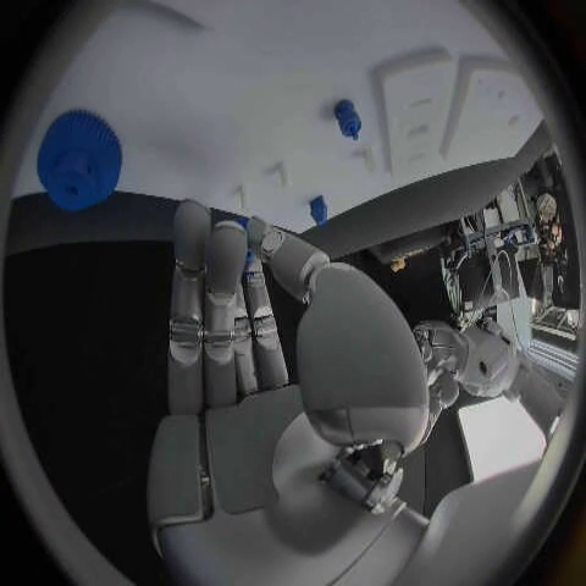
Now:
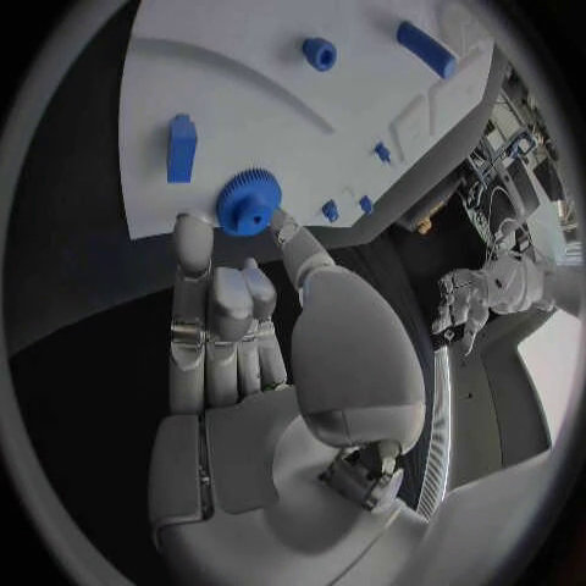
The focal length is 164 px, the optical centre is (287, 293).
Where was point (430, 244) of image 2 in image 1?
[400, 284]
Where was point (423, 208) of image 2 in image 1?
[401, 247]
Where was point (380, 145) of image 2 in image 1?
[347, 104]
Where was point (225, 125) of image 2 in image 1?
out of view
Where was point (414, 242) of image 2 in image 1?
[384, 275]
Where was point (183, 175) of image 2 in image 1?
moved
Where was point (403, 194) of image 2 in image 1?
[382, 222]
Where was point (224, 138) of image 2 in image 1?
out of view
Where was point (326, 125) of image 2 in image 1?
out of view
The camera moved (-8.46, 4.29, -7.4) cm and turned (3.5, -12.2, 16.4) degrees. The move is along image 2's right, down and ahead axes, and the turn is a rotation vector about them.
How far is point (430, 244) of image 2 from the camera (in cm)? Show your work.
Match in image 1: (400, 284)
Lens distortion: too large to triangulate
Depth by eye ≈ 177.9 cm
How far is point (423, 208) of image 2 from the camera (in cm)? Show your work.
Match in image 1: (401, 247)
Lens distortion: too large to triangulate
Depth by eye ≈ 94.1 cm
